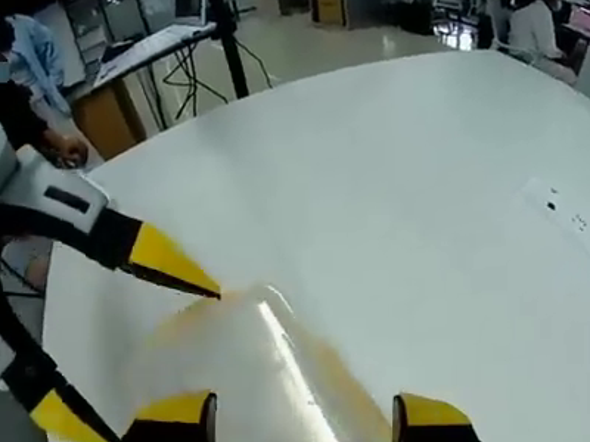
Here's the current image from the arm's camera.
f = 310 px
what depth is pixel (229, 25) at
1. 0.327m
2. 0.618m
2
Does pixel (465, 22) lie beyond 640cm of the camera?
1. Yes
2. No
2
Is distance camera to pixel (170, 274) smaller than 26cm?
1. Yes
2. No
1
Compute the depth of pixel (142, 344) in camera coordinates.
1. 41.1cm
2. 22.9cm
2
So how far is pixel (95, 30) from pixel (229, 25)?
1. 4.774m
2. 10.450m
1
